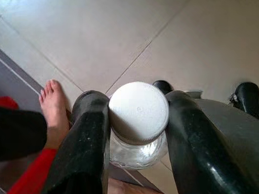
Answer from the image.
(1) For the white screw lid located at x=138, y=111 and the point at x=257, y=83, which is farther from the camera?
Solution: the point at x=257, y=83
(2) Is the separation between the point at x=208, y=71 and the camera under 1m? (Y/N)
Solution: Y
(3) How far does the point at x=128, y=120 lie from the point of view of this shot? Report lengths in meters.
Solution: roughly 0.082m
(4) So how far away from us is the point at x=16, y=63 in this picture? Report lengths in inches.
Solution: roughly 27.2in
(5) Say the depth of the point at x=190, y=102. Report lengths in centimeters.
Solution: roughly 8.3cm
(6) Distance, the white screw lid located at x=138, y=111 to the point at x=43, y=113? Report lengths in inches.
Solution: roughly 28.0in
